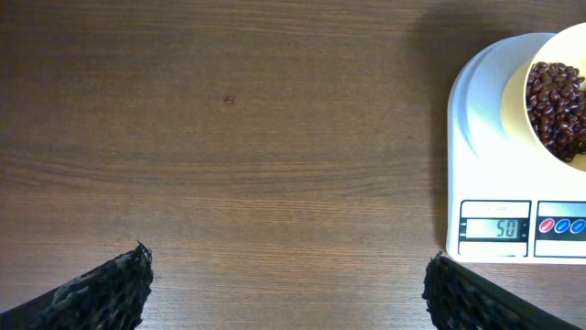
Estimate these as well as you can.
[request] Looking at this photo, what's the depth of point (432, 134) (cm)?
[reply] Around 31.2 centimeters
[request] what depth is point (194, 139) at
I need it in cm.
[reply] Around 31.4 centimeters
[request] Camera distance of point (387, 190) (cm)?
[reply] Around 30.9 centimeters
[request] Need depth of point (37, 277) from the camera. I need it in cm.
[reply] Around 30.8 centimeters
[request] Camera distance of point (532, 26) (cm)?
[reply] Around 31.7 centimeters
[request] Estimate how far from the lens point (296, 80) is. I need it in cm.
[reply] Around 31.7 centimeters
